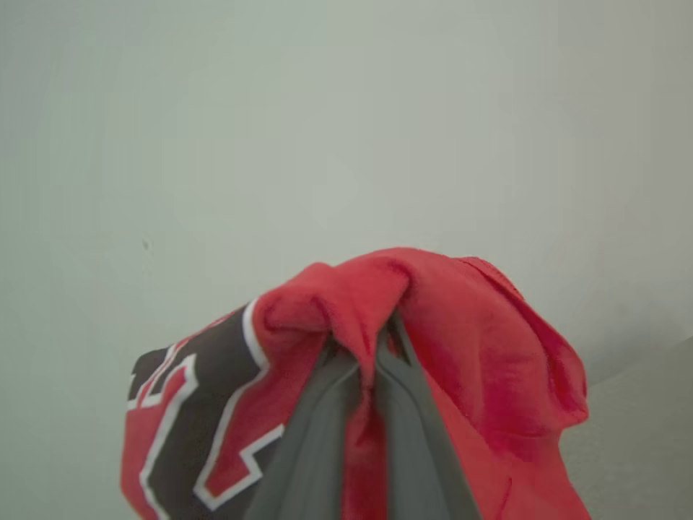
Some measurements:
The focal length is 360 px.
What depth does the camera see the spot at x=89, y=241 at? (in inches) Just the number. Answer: 16.2
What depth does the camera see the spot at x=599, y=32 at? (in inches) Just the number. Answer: 20.5
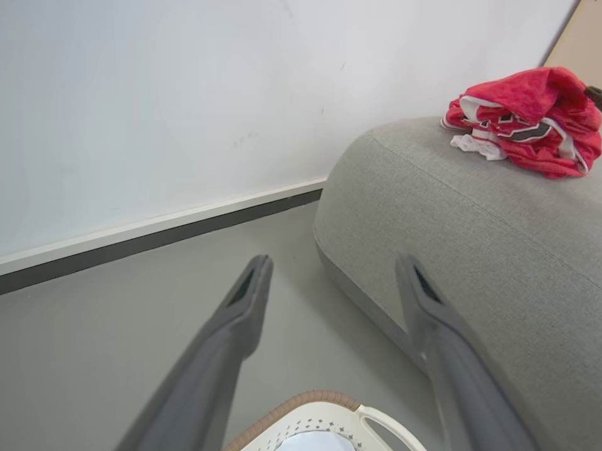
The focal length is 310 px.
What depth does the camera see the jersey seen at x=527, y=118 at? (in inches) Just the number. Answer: 13.5
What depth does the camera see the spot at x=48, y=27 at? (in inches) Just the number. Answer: 14.6
